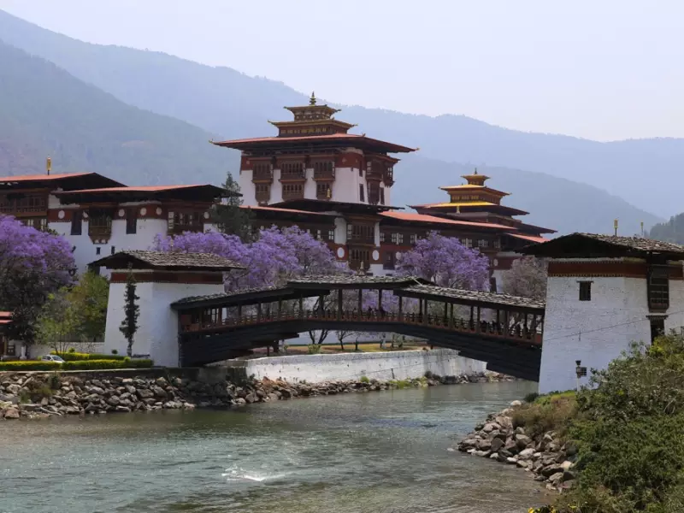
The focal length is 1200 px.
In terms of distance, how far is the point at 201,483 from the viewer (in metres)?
41.9

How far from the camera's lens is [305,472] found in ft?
146

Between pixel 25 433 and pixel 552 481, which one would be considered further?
pixel 25 433

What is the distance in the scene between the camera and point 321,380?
79625 mm

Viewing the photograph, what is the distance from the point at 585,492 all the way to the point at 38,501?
17.2m

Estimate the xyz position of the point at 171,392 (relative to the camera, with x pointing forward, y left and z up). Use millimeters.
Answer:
(67500, 9633, -7653)

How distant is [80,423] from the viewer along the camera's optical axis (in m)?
57.7

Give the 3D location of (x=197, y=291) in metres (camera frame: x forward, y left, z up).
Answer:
(72.75, 8.77, -2.16)

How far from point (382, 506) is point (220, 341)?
33.5 metres

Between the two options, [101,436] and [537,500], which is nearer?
[537,500]

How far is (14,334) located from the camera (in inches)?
2825

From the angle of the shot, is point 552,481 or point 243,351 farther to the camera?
point 243,351

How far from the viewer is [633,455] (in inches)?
1388

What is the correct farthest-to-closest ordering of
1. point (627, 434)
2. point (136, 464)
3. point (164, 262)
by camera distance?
point (164, 262), point (136, 464), point (627, 434)

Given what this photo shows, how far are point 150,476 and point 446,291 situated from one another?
2276cm

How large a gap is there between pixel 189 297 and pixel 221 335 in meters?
3.27

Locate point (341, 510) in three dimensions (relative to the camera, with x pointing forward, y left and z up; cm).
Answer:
(3775, 1, -803)

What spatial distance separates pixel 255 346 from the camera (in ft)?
232

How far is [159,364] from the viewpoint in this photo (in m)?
71.2

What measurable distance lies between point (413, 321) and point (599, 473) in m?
28.2

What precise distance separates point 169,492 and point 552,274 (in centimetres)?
2176

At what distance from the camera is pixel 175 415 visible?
62375 millimetres

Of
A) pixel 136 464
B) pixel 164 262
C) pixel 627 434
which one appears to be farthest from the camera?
pixel 164 262
